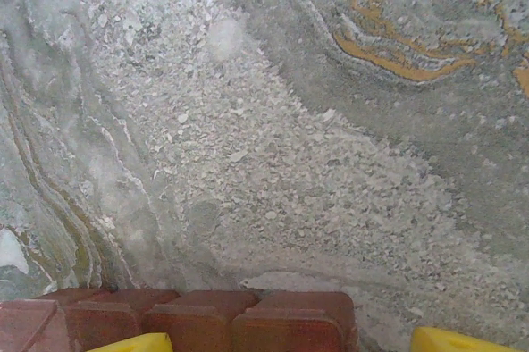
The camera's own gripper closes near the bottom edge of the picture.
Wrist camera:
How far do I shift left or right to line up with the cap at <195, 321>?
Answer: Roughly 25 millimetres to the left for the cap at <195, 321>.
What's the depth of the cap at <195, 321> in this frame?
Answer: It's about 92 millimetres away.
